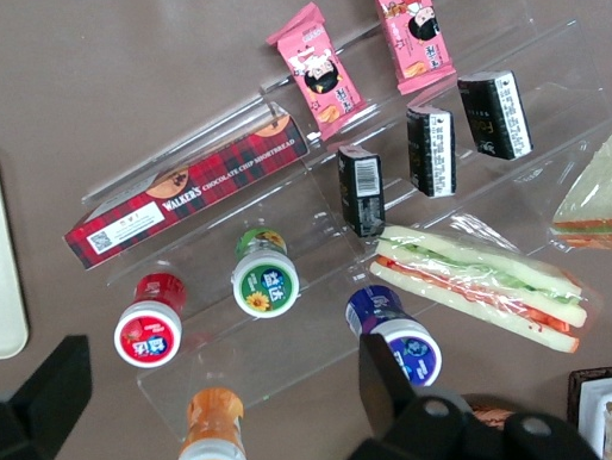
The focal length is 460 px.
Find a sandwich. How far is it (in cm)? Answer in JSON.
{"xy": [520, 293], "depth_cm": 32.0}
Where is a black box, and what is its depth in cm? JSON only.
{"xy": [362, 194], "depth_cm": 39.4}
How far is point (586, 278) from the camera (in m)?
0.577
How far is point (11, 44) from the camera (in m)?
0.494
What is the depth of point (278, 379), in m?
0.552
